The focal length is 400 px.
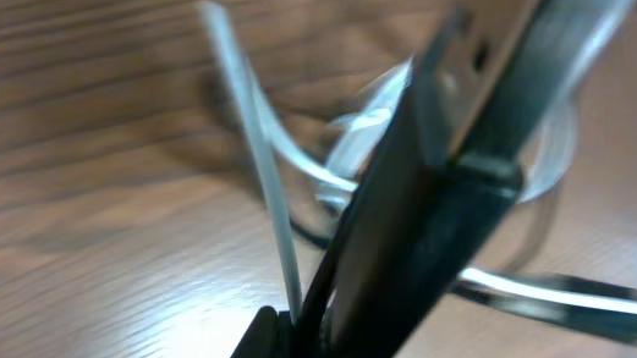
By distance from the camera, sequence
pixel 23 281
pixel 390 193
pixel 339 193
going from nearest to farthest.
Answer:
1. pixel 390 193
2. pixel 23 281
3. pixel 339 193

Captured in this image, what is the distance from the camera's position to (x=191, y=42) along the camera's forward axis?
178 mm

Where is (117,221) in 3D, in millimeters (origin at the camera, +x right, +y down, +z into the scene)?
(-86, 18, 167)

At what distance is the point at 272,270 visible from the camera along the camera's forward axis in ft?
0.62

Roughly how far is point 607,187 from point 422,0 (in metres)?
0.17

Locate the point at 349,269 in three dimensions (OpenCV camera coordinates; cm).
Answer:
(0.5, 1.6, 7.1)

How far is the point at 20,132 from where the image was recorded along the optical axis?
0.509ft

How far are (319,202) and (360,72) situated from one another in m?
0.07

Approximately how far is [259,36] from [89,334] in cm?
15.3

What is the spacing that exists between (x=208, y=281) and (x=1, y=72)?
120 millimetres

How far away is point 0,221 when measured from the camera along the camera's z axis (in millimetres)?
152

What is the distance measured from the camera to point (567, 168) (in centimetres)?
25.3

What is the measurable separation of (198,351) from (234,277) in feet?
0.12

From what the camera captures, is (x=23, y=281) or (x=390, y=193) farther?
(x=23, y=281)

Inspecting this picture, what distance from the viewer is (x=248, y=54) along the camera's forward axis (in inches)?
7.35

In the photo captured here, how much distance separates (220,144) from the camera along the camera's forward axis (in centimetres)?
18.2

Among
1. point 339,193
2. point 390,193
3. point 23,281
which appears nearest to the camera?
point 390,193

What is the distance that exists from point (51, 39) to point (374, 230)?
0.17m

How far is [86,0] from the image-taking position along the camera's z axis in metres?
0.16

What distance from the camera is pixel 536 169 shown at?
24.4 cm

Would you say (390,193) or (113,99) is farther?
(113,99)

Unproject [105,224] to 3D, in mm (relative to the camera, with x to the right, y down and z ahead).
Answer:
(-91, 19, 165)
